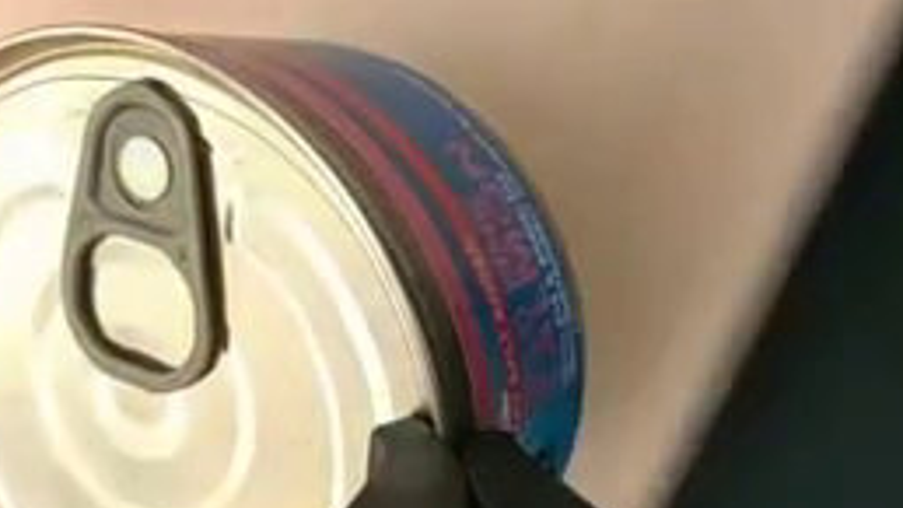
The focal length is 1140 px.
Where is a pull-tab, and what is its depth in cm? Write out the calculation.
Pixel: (141, 201)
Edge pixels: (122, 90), (152, 390)
Apparent size = √((152 - 122)² + (390 - 90)²) = 301 px
Real size ≈ 3.2 cm
Depth = focal length × real size / apparent size = 1140 × 3.2 / 301 = 12.1 cm
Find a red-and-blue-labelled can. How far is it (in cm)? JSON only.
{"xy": [435, 180], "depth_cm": 12.0}
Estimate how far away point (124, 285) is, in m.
0.125
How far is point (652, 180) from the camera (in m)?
0.158
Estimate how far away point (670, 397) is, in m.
0.163
